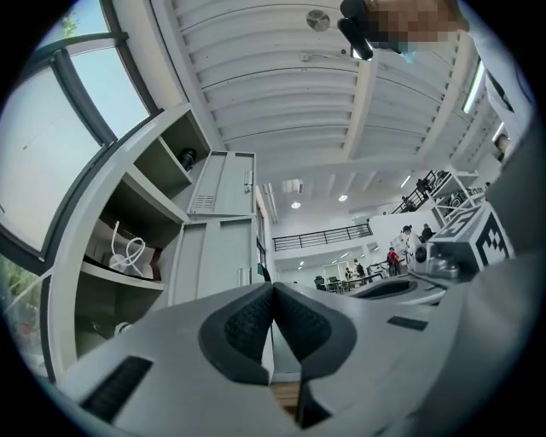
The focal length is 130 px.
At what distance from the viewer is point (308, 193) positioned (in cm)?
608.3

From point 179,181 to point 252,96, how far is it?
133.6cm

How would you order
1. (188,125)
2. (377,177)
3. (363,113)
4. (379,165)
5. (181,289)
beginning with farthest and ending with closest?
(377,177), (379,165), (363,113), (188,125), (181,289)

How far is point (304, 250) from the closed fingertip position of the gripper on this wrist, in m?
6.985

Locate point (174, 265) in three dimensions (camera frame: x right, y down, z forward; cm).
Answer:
(-28.9, 14.7, 31.4)

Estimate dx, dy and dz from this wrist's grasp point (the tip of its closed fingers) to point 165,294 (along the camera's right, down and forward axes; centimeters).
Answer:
(-30.1, 16.2, 15.3)

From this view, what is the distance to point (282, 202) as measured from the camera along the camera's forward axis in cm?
648.9

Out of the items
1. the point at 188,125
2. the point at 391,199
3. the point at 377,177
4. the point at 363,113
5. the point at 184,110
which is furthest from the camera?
the point at 391,199

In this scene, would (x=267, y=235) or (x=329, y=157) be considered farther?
(x=267, y=235)

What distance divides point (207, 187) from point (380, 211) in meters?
8.759

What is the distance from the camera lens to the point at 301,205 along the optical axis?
6860mm

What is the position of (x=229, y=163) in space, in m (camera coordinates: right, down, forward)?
(-0.208, -0.260, 0.592)

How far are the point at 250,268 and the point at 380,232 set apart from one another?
8238 millimetres

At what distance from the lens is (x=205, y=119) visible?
1116 mm

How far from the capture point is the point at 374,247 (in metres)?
6.160

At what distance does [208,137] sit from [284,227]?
6.182 meters

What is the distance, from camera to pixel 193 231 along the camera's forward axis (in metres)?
0.391

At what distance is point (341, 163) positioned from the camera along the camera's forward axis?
5.698 feet

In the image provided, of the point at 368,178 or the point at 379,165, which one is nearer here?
the point at 379,165

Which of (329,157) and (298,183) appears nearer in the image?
(329,157)

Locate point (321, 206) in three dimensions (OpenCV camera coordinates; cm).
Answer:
(267.0, -50.4, 674.2)

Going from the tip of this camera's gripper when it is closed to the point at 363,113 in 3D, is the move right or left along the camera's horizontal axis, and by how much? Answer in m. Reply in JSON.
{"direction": "right", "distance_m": 1.098}

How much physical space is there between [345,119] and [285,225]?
6.068 m

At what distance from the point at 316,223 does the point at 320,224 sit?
0.830 ft

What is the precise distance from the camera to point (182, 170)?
1.519 feet

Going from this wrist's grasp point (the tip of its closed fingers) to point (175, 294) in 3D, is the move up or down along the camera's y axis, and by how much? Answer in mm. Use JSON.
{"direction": "down", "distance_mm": 173}

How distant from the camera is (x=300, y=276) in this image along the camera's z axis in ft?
20.441
